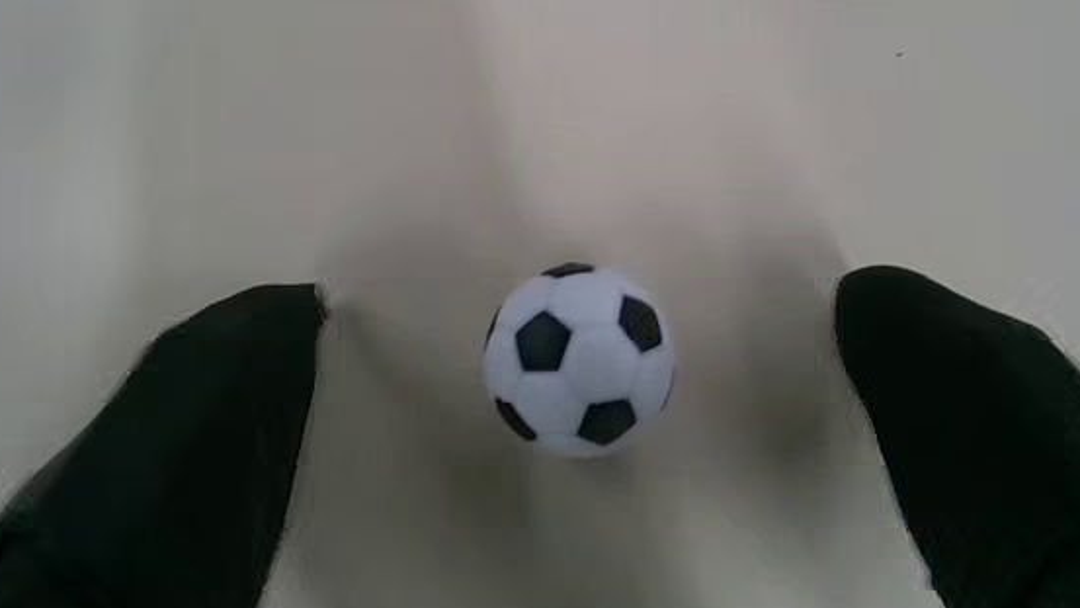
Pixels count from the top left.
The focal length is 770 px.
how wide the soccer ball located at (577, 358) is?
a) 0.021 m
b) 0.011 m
a)
